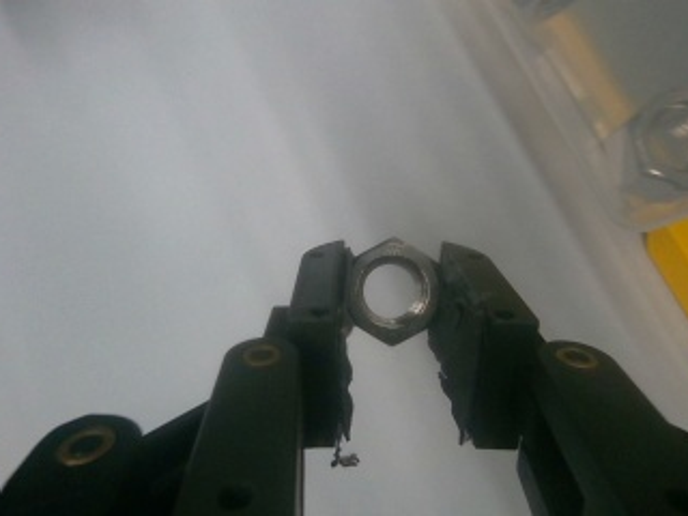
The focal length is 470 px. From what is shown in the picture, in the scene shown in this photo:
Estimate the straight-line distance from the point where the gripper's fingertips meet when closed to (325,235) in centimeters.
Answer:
11.9

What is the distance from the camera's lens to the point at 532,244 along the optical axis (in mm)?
222

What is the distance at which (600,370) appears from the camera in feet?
0.224

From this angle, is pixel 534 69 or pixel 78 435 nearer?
pixel 78 435

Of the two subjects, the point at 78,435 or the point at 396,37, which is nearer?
the point at 78,435

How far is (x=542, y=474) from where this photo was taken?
6.8 centimetres

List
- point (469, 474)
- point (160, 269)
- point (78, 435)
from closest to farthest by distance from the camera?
point (78, 435) → point (469, 474) → point (160, 269)

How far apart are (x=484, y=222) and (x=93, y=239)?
19.5 cm

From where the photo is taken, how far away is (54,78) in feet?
0.822

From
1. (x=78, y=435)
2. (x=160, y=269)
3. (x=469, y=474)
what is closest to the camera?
(x=78, y=435)

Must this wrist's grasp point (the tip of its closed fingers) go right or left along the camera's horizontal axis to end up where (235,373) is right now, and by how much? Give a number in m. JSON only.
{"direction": "left", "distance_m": 0.025}

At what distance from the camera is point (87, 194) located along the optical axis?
9.41 inches

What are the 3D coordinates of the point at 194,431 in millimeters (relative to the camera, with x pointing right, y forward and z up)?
(-22, 68, -25)

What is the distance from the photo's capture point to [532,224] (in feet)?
0.733

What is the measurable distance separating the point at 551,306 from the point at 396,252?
0.510ft

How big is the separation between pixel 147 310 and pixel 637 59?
244 mm

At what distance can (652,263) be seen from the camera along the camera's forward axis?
0.217 metres

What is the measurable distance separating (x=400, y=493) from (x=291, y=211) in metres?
0.140

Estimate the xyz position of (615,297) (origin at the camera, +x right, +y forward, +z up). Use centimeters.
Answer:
(12.6, 21.6, -1.8)

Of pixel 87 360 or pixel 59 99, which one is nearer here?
pixel 87 360

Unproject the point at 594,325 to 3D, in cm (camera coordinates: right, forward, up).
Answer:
(11.6, 21.5, -3.1)

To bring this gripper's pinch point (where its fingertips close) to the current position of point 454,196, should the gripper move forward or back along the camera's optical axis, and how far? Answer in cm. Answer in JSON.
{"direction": "forward", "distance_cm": 11.5}

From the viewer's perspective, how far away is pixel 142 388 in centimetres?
22.3

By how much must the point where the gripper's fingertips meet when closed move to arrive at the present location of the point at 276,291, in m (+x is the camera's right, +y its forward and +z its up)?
(-0.042, 0.114, -0.010)

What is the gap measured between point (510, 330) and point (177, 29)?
25.1 cm

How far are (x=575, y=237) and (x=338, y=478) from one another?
0.517 ft

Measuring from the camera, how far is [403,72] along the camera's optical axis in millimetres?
239
